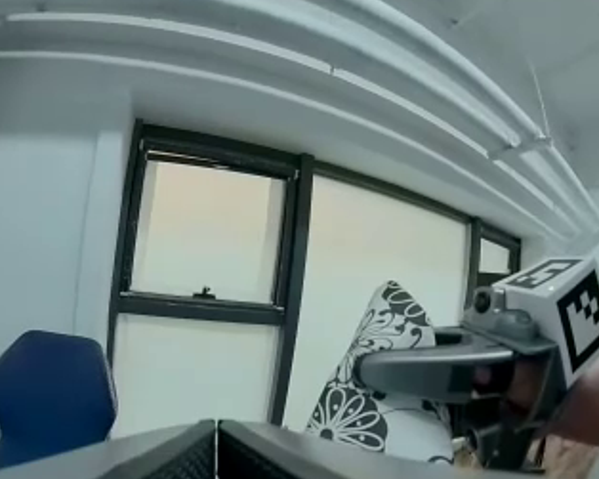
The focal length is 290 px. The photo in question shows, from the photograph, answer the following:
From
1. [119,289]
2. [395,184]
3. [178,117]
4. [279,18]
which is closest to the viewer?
[279,18]

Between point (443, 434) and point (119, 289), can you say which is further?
point (119, 289)

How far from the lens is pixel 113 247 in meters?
1.00

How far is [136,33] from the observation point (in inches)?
37.78

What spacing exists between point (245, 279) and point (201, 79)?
994 millimetres

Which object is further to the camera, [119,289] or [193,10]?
[119,289]

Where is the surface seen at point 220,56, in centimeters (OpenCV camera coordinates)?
(-30.6, -83.2, 117.2)

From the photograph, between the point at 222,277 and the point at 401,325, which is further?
the point at 222,277

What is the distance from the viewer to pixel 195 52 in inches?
44.54

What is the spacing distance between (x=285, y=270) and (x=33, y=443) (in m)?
1.33

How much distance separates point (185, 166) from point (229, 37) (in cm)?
64.7

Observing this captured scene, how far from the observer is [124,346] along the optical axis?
112.8 cm

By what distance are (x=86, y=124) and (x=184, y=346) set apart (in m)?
1.11

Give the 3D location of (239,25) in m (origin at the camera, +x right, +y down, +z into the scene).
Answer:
(-0.172, -0.794, 0.946)

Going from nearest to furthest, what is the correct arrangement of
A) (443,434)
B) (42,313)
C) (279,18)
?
1. (443,434)
2. (42,313)
3. (279,18)

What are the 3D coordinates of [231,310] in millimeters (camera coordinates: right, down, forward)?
(-327, 352, 1375)

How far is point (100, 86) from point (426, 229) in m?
2.15

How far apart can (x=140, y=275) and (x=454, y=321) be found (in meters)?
2.32

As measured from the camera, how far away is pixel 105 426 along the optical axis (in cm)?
59.7

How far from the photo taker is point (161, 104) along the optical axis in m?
1.13

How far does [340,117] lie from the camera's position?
1470mm

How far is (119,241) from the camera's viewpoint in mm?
1150

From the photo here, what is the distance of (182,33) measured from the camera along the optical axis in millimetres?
1009
